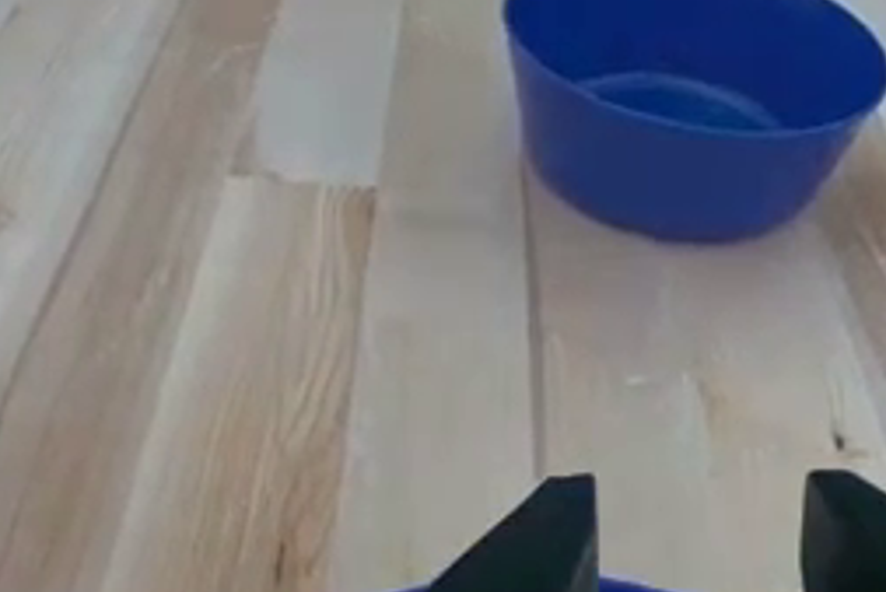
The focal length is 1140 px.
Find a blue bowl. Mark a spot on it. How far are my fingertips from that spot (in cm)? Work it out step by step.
Where the fingertips would meet: pixel (711, 531), depth ~ 11.0 cm
Blue bowl: pixel (695, 71), depth ~ 40.8 cm
Ahead = object depth - fingertip depth = 40.8 - 11.0 = 29.8 cm
Right of the fingertips ~ 2.2 cm
Down from the fingertips ~ -11.3 cm
Distance = sqrt(ahead**2 + right**2 + down**2) = sqrt(29.8**2 + 2.2**2 + (-11.3)**2) = 31.9 cm
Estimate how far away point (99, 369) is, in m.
0.270
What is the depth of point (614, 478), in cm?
26.7
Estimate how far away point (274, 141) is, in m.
0.354
